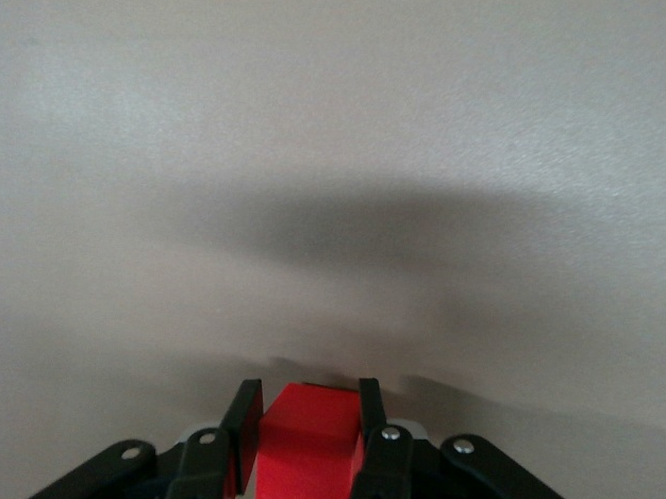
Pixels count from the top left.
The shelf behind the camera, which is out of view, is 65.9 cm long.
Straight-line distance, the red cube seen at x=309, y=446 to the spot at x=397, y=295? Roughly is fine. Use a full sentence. Going straight from the red cube seen at x=309, y=446 to the spot at x=397, y=295 covers 7 cm.
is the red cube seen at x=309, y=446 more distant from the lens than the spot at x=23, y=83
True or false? False
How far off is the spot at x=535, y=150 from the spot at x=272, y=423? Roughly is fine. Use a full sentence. The Euclidean distance from the spot at x=272, y=423 to the spot at x=535, y=150 measures 13 cm.
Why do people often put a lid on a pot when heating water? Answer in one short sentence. A lid traps heat, so the water boils sooner.
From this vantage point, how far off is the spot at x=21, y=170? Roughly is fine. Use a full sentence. The spot at x=21, y=170 sits 22 cm from the camera.
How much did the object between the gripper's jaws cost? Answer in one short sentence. I can't tell its price from the photo.
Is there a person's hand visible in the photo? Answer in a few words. No, there isn't.
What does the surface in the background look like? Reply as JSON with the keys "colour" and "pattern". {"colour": "grey", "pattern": "plain"}
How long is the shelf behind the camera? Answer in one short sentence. The shelf is 65.9 cm long.
